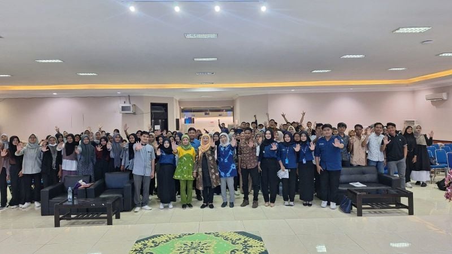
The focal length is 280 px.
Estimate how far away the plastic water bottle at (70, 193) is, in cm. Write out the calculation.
Opposite edges: (70, 187), (70, 201)
Physical size ≈ 27.3 cm
Apparent size = 201 - 187 = 14 px
Depth = focal length · physical size / apparent size = 280 · 27.3 / 14 = 546.0 cm
